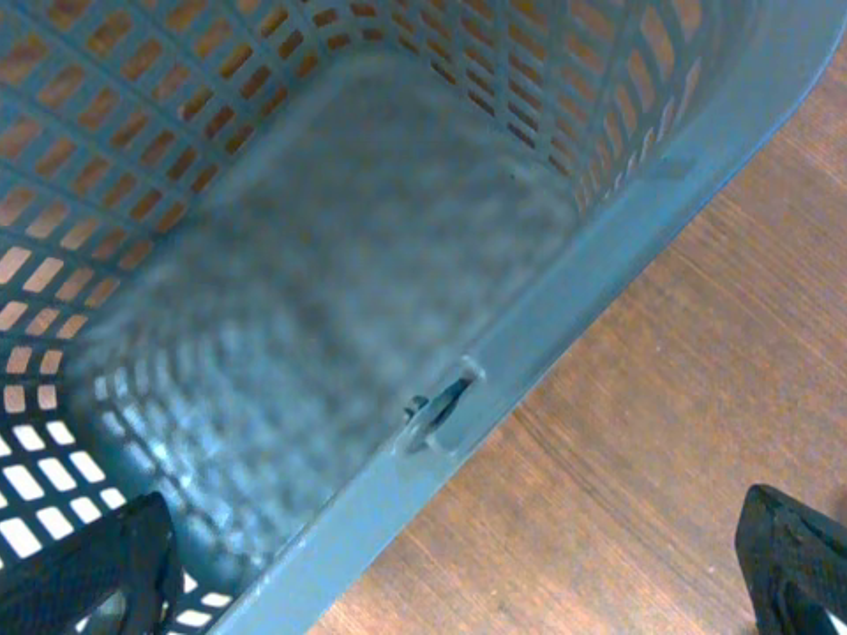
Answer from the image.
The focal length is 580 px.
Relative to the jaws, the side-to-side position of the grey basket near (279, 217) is 0.131 meters left.
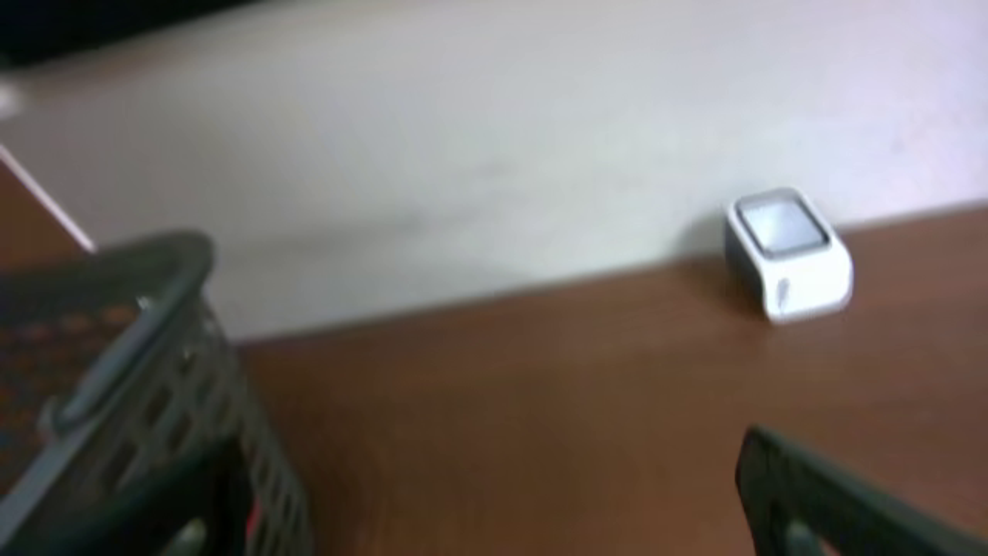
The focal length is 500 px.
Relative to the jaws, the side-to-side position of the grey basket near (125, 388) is 0.173 meters left.
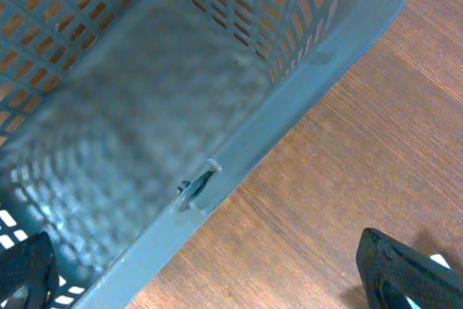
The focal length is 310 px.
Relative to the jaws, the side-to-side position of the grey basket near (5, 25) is 0.195 meters left.
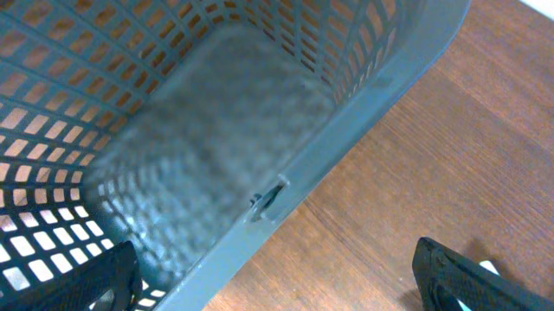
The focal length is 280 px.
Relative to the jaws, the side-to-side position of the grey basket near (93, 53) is 0.193 meters left.
